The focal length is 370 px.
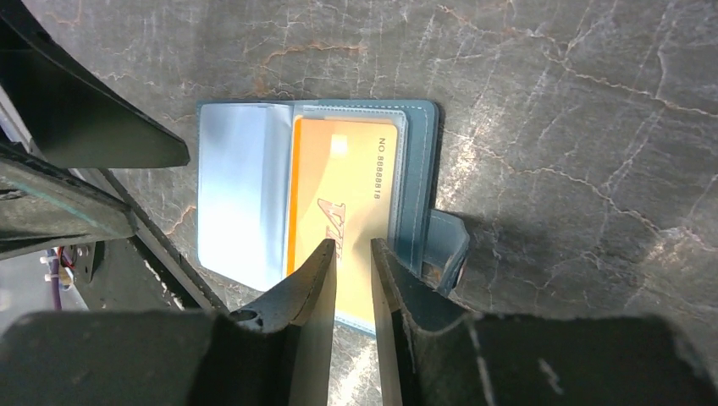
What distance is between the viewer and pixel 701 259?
99 mm

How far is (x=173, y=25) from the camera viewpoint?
0.800 feet

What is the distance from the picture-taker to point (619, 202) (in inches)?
4.29

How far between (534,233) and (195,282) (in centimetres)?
22.7

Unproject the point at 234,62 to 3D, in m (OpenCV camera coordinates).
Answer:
(-0.070, -0.082, 0.208)

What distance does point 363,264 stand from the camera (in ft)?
0.516

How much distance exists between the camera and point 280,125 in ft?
0.581

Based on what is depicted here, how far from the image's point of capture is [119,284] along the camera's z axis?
31.8 cm

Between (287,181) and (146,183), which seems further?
(146,183)

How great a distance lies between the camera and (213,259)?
0.216m

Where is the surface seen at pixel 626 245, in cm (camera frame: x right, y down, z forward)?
(8.1, 1.2, 10.9)

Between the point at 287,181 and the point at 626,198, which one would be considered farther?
the point at 287,181

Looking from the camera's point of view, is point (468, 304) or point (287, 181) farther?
point (287, 181)

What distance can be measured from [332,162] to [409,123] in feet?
0.128

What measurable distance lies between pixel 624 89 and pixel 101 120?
217mm

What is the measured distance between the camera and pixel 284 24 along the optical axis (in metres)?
0.184

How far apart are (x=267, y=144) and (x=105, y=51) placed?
235mm
